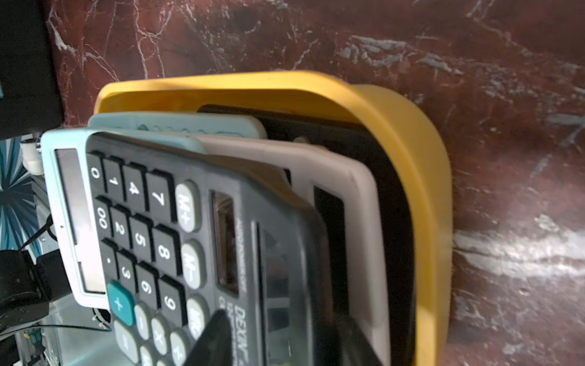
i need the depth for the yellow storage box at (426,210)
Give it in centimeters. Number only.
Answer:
10.1
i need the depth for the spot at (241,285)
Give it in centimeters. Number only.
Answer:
10.4
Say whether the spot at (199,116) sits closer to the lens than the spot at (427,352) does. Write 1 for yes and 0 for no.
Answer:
0
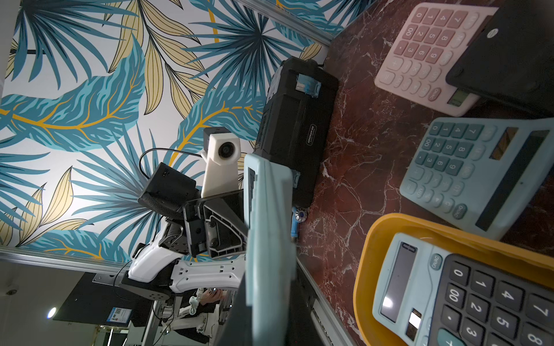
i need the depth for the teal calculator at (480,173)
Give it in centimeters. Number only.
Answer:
21.6
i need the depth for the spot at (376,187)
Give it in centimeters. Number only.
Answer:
37.8
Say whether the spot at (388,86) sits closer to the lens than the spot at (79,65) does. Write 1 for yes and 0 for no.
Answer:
1
